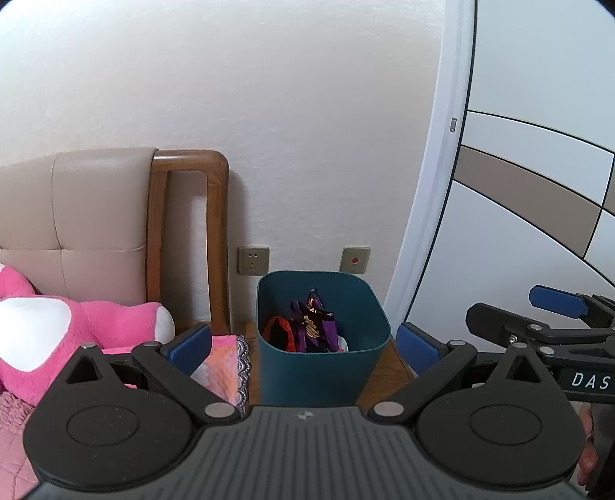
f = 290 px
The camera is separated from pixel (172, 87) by 0.539m.
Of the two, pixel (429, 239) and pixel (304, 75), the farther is pixel (429, 239).
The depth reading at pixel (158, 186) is 0.564m.
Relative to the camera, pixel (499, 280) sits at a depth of 0.555m.
